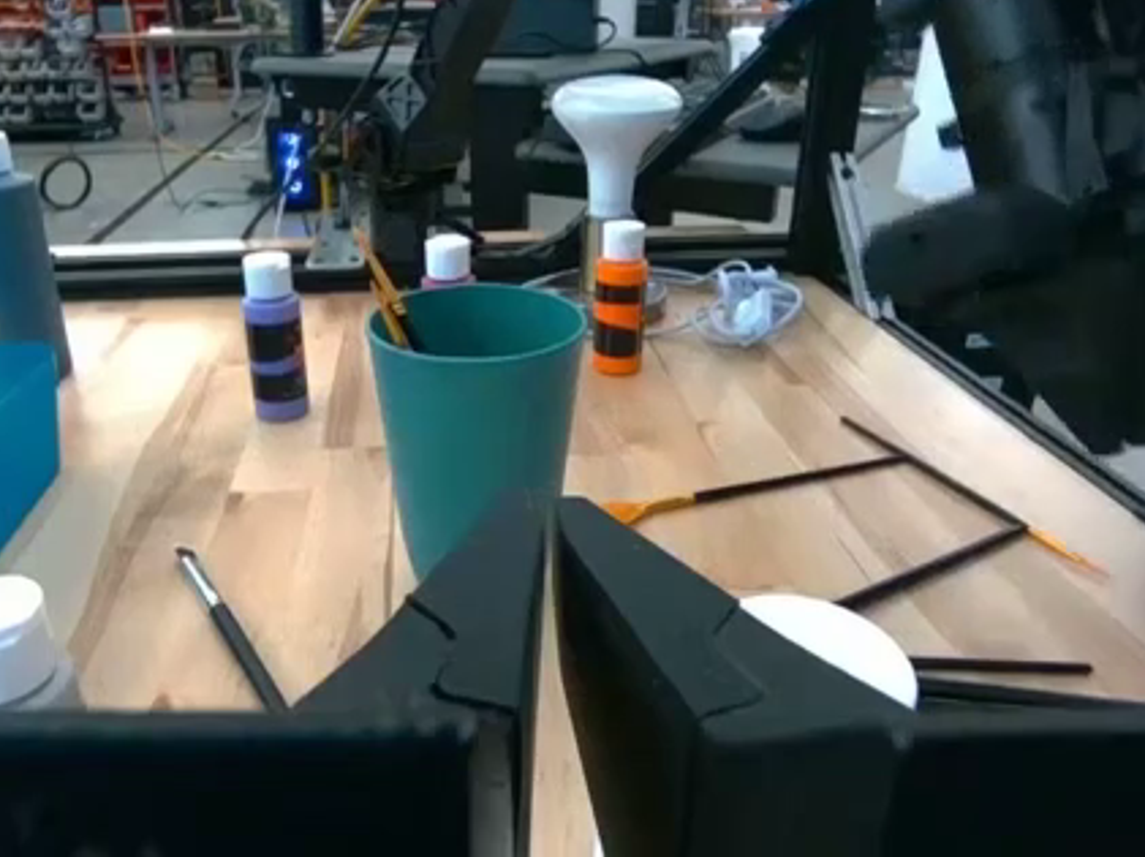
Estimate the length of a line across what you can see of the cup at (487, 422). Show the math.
Actual size ≈ 7.5 cm
Edge pixels: (388, 440), (573, 408)
Size in the image = √((573 − 388)² + (440 − 408)²) = 188 px
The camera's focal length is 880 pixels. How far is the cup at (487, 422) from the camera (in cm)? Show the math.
Depth = focal length × actual size / size in the image = 880 × 7.5 / 188 = 35.1 cm
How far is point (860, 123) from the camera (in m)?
0.776
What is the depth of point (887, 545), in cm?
41.3
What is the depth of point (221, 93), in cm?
447.0
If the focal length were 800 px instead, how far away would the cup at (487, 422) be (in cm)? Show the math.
Depth = focal length × actual size / size in the image = 800 × 7.5 / 188 = 31.9 cm
